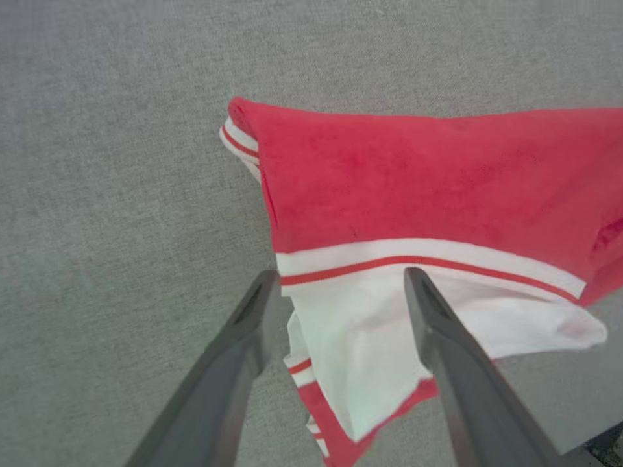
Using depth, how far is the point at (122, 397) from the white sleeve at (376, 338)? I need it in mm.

About 125 mm apart.

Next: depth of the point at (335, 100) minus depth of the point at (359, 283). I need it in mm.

It's 24 mm deeper.

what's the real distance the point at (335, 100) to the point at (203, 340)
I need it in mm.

It comes to 148 mm.

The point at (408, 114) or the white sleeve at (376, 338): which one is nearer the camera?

The white sleeve at (376, 338), I think.

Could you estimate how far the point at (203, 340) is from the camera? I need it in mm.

About 168 mm from the camera.

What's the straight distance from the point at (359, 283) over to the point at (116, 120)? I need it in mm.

About 145 mm.

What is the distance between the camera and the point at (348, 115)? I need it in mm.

The depth is 168 mm.

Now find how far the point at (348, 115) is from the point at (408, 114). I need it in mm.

approx 41 mm

